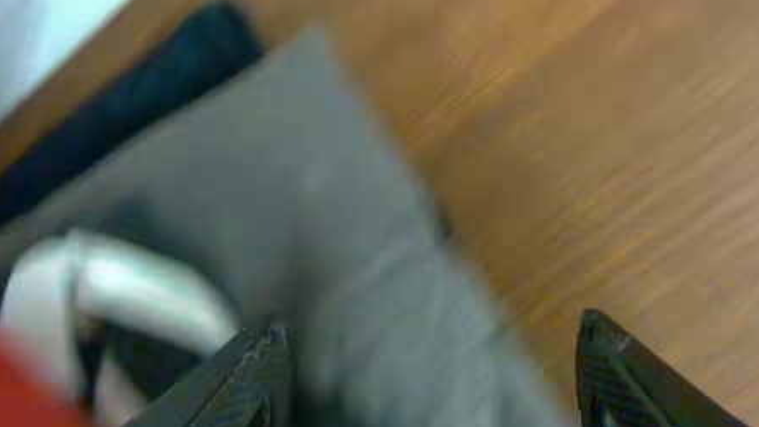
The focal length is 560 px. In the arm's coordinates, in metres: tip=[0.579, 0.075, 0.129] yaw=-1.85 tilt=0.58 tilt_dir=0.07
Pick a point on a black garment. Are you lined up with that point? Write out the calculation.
Black garment: pixel (212, 48)
Where the gripper would land: (506, 255)
Offset right in the picture ≈ -0.120 m
Offset up in the picture ≈ 0.084 m
Picture right, in the arm's axes = (cos(yaw), sin(yaw)) = (cos(-1.85), sin(-1.85)) = (-0.276, -0.961)
Picture up, in the arm's axes = (-sin(yaw), cos(yaw)) = (0.961, -0.276)
Move = offset right * picture right + offset up * picture up = -0.120 * (-0.276, -0.961) + 0.084 * (0.961, -0.276) = (0.114, 0.092) m
New position = tip + move = (0.579, 0.075) + (0.114, 0.092) = (0.693, 0.167) m
Length of the move = sqrt(0.114^2 + 0.092^2) = 0.146 m
Lined up (within 0.02 m)? 0.146 >= 0.02, so no
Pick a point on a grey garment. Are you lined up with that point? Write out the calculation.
Grey garment: pixel (269, 180)
Where the gripper would land: (506, 255)
Offset right in the picture ≈ -0.063 m
Offset up in the picture ≈ 0.029 m
Picture right, in the arm's axes = (cos(yaw), sin(yaw)) = (cos(-1.85), sin(-1.85)) = (-0.276, -0.961)
Picture up, in the arm's axes = (-sin(yaw), cos(yaw)) = (0.961, -0.276)
Move = offset right * picture right + offset up * picture up = -0.063 * (-0.276, -0.961) + 0.029 * (0.961, -0.276) = (0.045, 0.053) m
New position = tip + move = (0.579, 0.075) + (0.045, 0.053) = (0.624, 0.128) m
Length of the move = sqrt(0.045^2 + 0.053^2) = 0.070 m
Lined up (within 0.02 m)? 0.070 >= 0.02, so no
